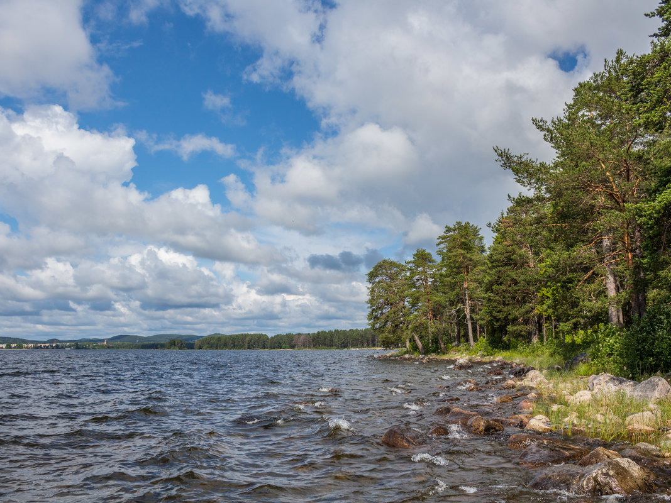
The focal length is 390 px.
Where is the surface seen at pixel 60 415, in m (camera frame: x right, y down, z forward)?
(-11.77, 7.02, 16.45)

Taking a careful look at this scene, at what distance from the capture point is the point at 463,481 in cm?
858

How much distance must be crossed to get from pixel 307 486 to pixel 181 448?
4957mm

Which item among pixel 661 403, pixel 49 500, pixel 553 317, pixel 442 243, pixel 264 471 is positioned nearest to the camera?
pixel 49 500

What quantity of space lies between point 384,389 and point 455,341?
42.8m

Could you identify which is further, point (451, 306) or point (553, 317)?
point (451, 306)

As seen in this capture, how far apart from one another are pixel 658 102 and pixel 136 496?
19.4 meters

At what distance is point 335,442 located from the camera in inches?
487

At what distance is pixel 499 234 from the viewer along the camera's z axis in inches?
1732

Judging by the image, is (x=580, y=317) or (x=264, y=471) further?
(x=580, y=317)

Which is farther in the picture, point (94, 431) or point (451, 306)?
point (451, 306)

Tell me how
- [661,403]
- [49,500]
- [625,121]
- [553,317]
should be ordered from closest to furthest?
[49,500] < [661,403] < [625,121] < [553,317]

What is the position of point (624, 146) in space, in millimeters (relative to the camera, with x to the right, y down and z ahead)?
(14771, -5357, 20394)

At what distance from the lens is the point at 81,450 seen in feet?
37.7

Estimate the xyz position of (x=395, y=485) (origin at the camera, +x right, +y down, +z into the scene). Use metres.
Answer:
(1.31, 5.11, 8.56)

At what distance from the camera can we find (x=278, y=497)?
8206 millimetres

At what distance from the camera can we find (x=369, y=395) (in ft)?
73.7

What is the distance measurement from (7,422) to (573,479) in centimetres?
1870

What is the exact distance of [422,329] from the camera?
2223 inches

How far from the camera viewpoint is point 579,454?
944cm

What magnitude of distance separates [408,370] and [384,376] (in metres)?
6.56

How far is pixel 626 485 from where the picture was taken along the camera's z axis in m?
7.25

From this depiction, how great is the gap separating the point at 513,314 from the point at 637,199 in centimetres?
2361
